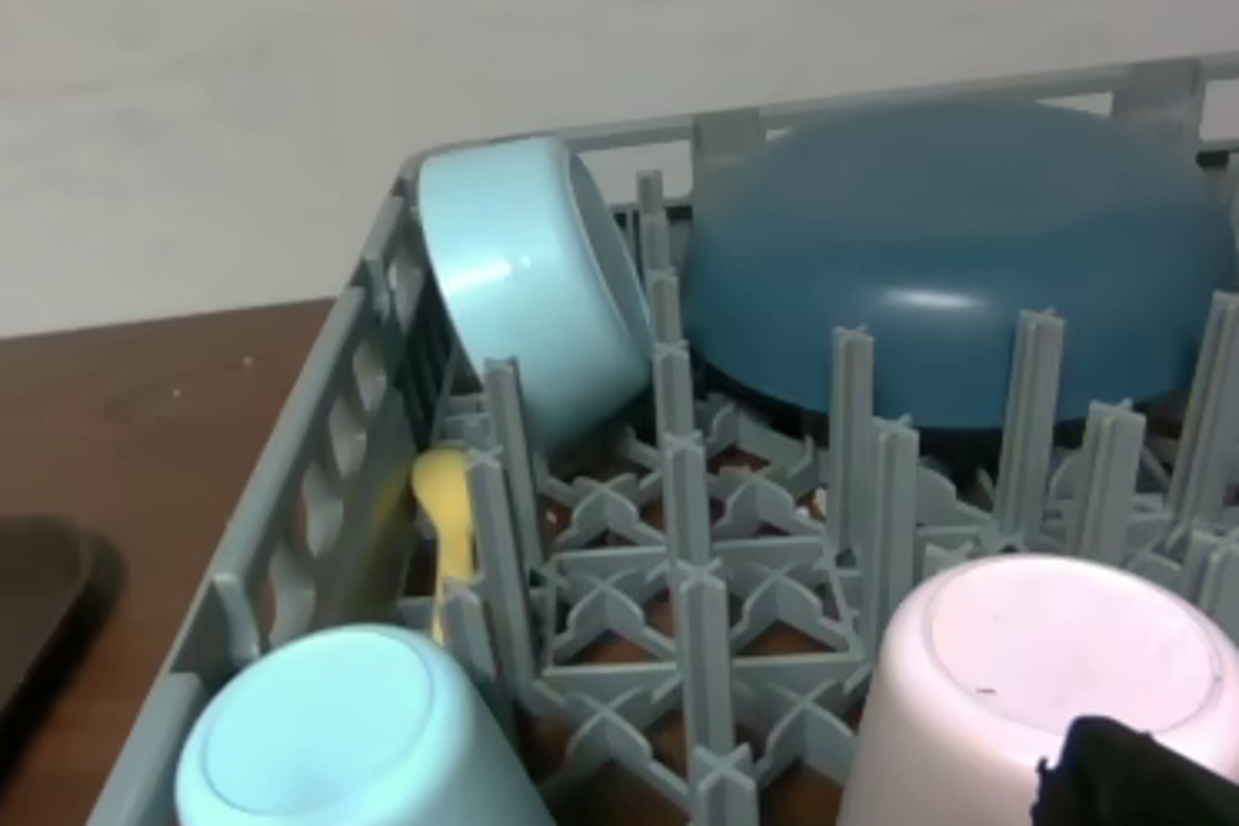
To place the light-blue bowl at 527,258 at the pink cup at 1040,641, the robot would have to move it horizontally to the right in the image.
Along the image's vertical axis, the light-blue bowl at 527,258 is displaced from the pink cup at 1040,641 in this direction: up.
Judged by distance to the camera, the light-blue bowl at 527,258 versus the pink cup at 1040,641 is farther.
